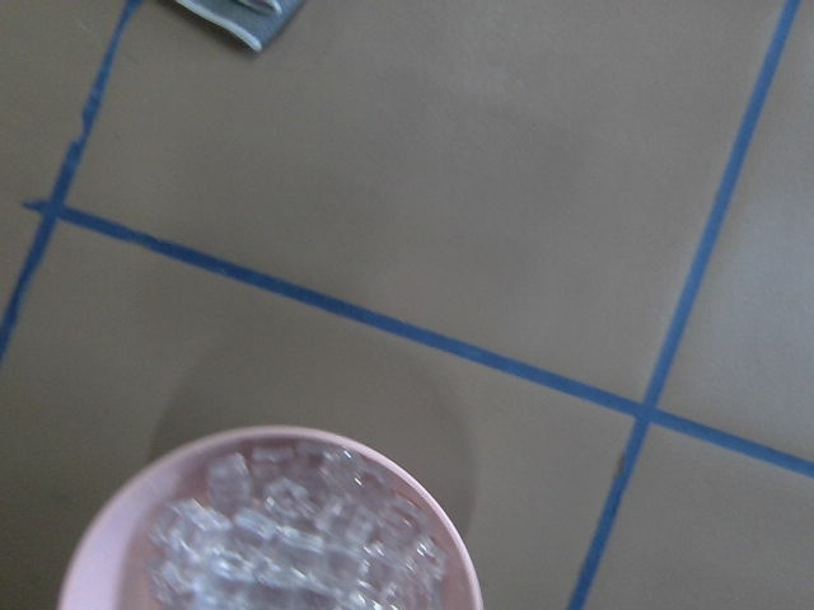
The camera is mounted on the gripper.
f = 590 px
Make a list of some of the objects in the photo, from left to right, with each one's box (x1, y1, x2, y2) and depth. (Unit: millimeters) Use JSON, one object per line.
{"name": "pink bowl", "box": [59, 426, 483, 610], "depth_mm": 304}
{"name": "gray cloth", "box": [176, 0, 304, 51], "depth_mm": 369}

